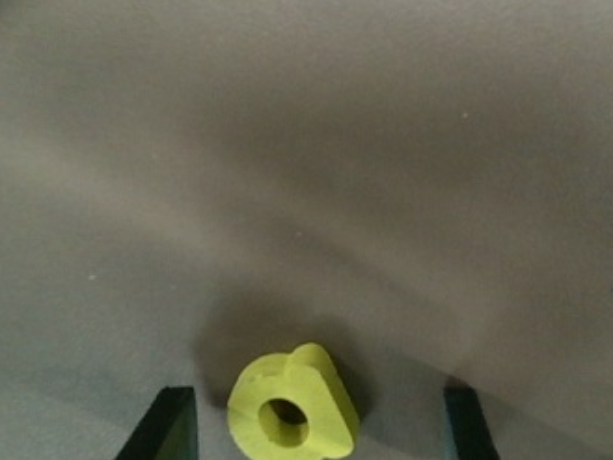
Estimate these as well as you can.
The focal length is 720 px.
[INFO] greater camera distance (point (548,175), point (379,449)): point (379,449)
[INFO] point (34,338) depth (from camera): 166 millimetres
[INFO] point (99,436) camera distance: 174 millimetres
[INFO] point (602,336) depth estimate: 143 millimetres
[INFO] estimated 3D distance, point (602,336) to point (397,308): 41 millimetres
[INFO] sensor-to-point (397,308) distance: 149 millimetres
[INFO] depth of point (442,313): 148 millimetres
